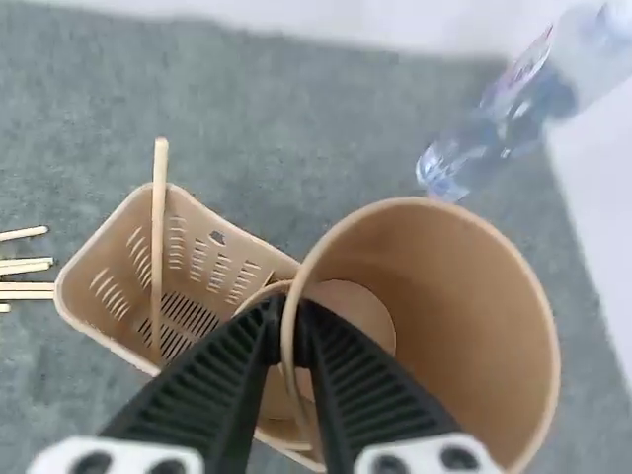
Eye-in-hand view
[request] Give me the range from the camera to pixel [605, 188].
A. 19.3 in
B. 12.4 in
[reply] A
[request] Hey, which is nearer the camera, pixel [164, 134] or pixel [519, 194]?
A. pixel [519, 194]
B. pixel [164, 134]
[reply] B
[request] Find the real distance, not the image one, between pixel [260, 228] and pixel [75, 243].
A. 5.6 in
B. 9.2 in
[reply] A
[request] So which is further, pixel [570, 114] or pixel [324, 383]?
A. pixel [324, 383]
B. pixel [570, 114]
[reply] B
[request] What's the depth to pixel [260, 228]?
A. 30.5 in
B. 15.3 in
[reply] B
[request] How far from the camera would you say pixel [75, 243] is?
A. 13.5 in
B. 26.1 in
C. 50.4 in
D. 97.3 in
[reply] A
